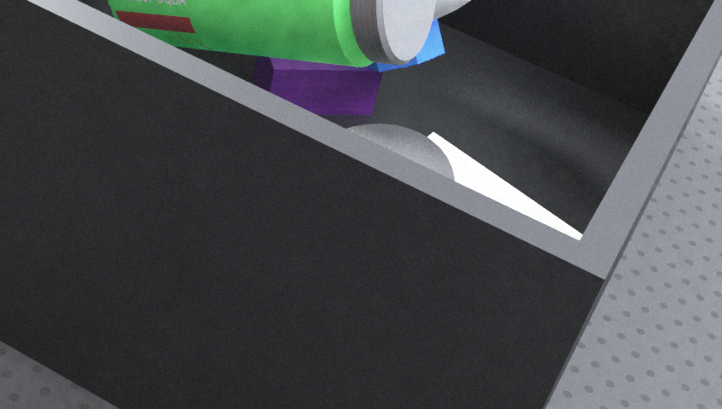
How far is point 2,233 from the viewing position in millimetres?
449

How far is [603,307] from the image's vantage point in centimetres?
58.8

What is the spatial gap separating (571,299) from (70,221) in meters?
0.191

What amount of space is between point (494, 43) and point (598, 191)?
14.7cm

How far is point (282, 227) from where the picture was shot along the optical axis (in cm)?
38.0

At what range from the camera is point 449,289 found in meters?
0.361

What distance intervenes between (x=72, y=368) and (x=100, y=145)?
11.9 centimetres

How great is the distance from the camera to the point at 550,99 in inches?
28.47

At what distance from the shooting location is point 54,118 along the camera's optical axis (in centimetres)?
40.2

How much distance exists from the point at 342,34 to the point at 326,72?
166 millimetres

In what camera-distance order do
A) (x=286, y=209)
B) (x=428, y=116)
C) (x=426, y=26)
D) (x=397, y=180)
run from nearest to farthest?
(x=397, y=180) < (x=286, y=209) < (x=426, y=26) < (x=428, y=116)

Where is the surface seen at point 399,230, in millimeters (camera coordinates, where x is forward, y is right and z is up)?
(358, 12, -8)

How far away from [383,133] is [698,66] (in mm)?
124

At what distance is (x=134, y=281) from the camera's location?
428 millimetres

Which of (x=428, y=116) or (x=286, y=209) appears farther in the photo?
(x=428, y=116)

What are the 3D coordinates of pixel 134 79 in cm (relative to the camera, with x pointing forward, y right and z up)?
(37.6, -7.4, 4.1)

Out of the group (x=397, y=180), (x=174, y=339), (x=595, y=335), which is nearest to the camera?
(x=397, y=180)

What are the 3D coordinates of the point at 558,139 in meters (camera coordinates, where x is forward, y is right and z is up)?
(0.691, 0.119, 0.039)

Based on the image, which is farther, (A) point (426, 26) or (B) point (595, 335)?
(B) point (595, 335)

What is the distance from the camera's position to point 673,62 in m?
0.709

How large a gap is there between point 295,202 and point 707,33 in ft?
0.653

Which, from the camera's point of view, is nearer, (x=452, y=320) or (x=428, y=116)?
(x=452, y=320)

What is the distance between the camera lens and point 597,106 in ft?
2.392
